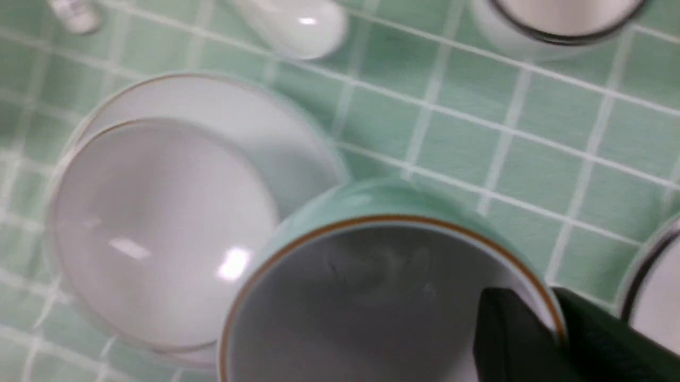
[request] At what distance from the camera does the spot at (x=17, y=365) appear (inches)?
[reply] I'd estimate 12.0 inches.
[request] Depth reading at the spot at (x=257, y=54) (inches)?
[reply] About 10.9 inches from the camera.
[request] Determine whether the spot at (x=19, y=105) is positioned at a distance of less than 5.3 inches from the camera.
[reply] No.
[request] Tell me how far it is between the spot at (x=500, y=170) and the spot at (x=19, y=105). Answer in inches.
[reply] It's about 11.3 inches.
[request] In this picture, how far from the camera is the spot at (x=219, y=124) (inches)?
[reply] Around 10.4 inches.
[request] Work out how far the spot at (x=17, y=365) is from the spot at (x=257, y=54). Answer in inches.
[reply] Somewhere around 9.8 inches.
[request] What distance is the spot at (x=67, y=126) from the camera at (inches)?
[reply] Around 11.4 inches.
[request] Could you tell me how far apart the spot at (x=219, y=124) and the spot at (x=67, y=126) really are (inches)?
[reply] I get 4.0 inches.
